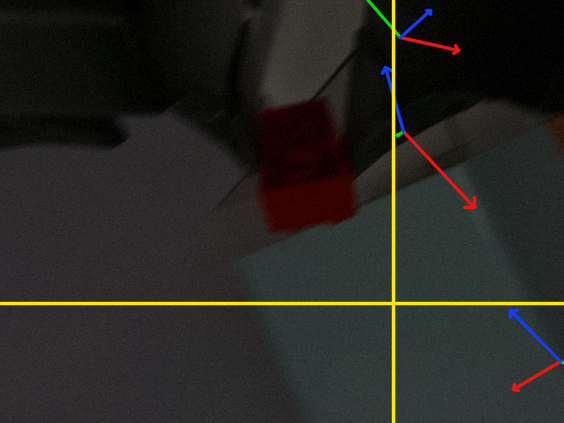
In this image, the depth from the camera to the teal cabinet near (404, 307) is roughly 19.8 centimetres.
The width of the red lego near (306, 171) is 3.3 centimetres.
